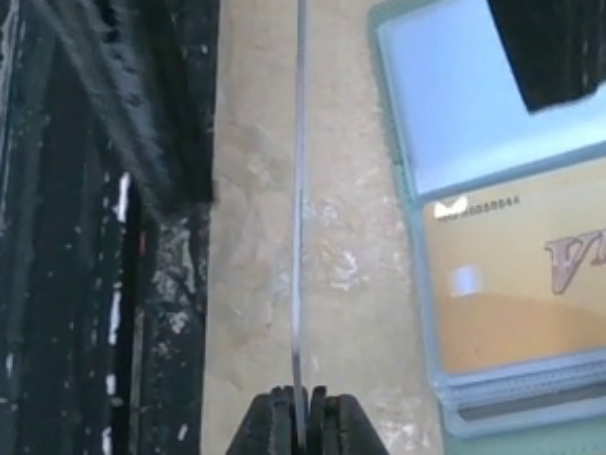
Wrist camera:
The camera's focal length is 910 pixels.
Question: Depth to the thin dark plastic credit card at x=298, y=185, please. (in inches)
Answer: 12.5 inches

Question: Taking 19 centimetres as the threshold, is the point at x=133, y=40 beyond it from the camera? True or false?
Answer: False

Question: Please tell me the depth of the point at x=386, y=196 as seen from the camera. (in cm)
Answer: 30.3 centimetres

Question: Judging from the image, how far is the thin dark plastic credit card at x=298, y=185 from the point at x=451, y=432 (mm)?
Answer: 103 millimetres

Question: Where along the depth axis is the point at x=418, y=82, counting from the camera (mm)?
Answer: 293 millimetres

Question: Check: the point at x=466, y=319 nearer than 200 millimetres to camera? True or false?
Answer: False

